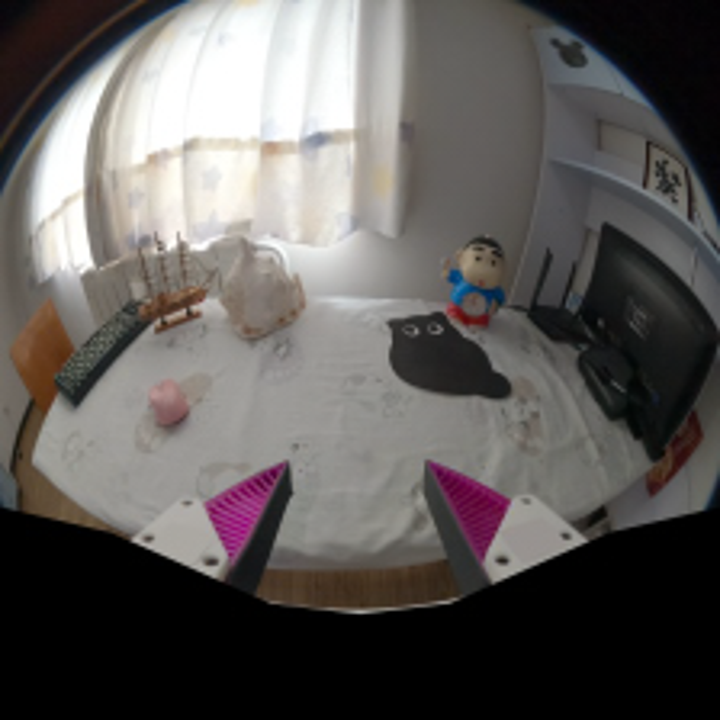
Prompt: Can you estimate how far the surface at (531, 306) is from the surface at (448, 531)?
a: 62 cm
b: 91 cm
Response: b

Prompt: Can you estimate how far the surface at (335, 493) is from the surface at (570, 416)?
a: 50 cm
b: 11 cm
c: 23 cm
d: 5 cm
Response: a

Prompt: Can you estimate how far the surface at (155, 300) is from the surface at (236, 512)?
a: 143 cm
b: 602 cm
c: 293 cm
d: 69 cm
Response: d

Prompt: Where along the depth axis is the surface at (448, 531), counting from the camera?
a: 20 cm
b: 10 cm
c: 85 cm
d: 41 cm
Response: b

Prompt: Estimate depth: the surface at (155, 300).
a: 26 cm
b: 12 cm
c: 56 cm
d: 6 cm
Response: c

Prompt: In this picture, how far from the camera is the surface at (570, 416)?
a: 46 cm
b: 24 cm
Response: a

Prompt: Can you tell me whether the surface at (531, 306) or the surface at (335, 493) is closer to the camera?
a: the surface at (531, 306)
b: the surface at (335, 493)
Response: b

